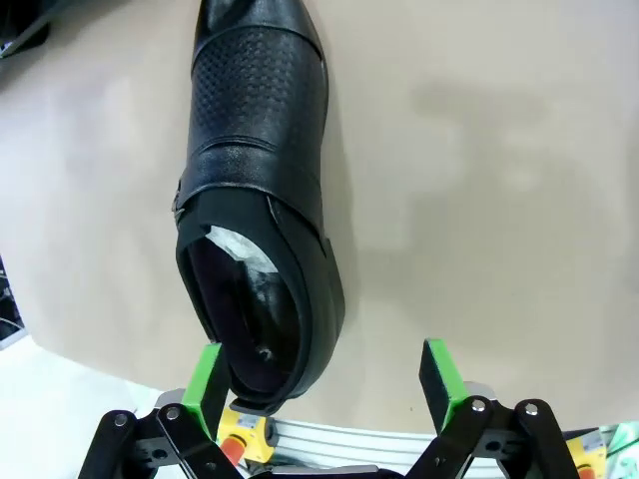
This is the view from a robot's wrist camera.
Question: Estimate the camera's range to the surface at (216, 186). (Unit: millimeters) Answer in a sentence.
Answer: The camera is 152 mm from the surface at (216, 186).

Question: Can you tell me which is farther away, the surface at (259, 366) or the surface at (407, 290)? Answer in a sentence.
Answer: The surface at (407, 290), it's more distant.

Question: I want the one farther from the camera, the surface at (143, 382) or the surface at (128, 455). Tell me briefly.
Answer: Probably the surface at (143, 382).

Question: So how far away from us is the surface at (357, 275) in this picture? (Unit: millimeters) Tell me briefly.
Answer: Roughly 243 mm.

